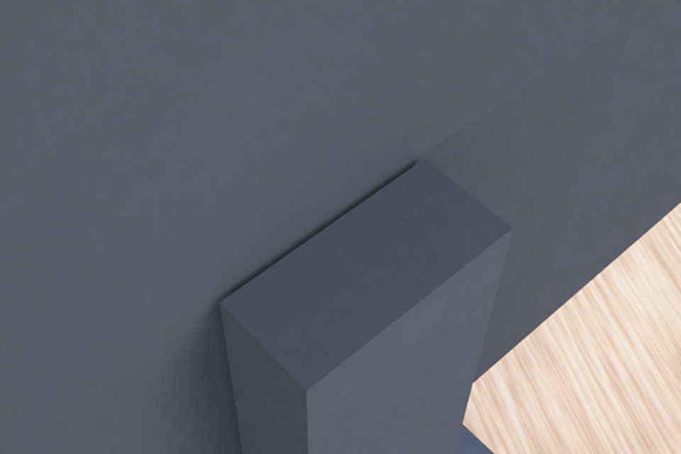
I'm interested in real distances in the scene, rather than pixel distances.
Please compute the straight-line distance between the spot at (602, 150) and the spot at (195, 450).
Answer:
15.1 cm
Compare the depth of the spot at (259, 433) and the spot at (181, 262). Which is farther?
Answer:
the spot at (259, 433)
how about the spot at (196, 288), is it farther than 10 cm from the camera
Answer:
yes
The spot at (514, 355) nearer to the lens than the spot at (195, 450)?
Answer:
no
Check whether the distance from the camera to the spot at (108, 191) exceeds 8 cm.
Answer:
yes
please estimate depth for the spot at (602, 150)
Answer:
28.7 cm
